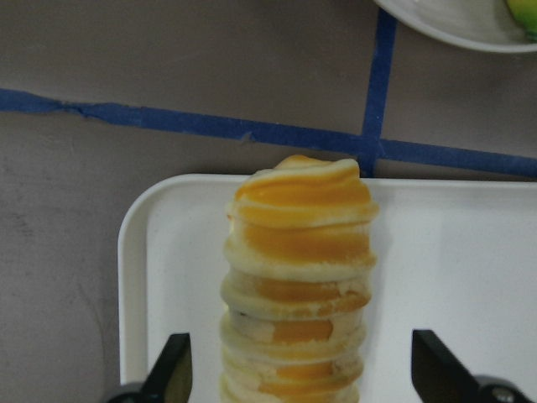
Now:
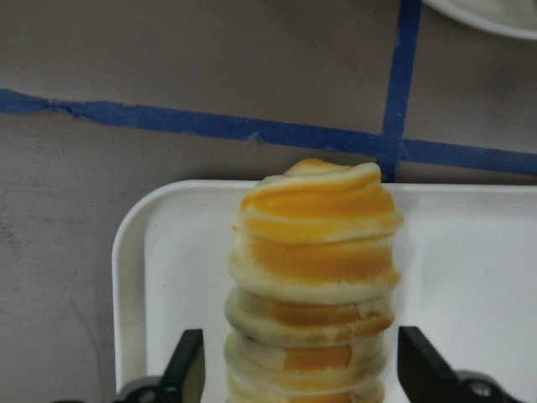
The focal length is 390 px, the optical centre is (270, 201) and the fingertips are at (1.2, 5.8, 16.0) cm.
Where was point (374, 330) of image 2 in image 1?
[352, 306]
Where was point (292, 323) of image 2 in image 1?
[280, 299]
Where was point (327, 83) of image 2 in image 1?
[313, 89]
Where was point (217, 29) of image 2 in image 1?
[215, 40]
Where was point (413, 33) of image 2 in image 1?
[389, 44]
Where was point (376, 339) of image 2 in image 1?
[354, 315]
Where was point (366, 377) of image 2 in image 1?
[346, 349]
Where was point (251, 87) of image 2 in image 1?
[244, 92]
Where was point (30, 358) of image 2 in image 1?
[39, 338]
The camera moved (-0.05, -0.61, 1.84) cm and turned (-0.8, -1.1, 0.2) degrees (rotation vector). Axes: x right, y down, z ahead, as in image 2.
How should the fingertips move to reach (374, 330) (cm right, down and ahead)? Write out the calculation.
In image 1: (352, 306)
Lens distortion: small
Without the rotation = (352, 306) rotated by (0.8, 1.1, -0.2) degrees = (360, 300)
Parallax in y = 300 − 330 = -30 px
Pixels from centre = 300 − 201 = 99 px
Depth = (focal length × move down − pixels from centre × move ahead) / parallax = (390 × (-0.61) − 99 × 1.84) / (-30) = (-237.9 − 182.16) / (-30) = -420.06 / (-30) = 14.0 cm
Right of the camera = (x − centre x) × depth / focal length = (374 − 270) × 14.0 / 390 = 3.7 cm
Down from the camera = (y − centre y) × depth / focal length = (330 − 201) × 14.0 / 390 = 4.6 cm
From the fingertips = (right, down, depth) − fingertips = (3.7, 4.6, 14.0) − (1.2, 5.8, 16.0) = (2.5, -1.2, -2.0) cm
Would closing now pinch that exact spot? maybe
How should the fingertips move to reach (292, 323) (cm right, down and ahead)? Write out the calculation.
In image 1: (280, 299)
Lens distortion: small
Without the rotation = (280, 299) rotated by (0.8, 1.1, -0.2) degrees = (288, 293)
Parallax in y = 293 − 323 = -30 px
Pixels from centre = 293 − 201 = 92 px
Depth = (focal length × move down − pixels from centre × move ahead) / parallax = (390 × (-0.61) − 92 × 1.84) / (-30) = (-237.9 − 169.28) / (-30) = -407.18 / (-30) = 13.6 cm
Right of the camera = (x − centre x) × depth / focal length = (292 − 270) × 13.6 / 390 = 0.8 cm
Down from the camera = (y − centre y) × depth / focal length = (323 − 201) × 13.6 / 390 = 4.3 cm
From the fingertips = (right, down, depth) − fingertips = (0.8, 4.3, 13.6) − (1.2, 5.8, 16.0) = (-0.4, -1.5, -2.4) cm
Would closing now pinch that exact spot? maybe
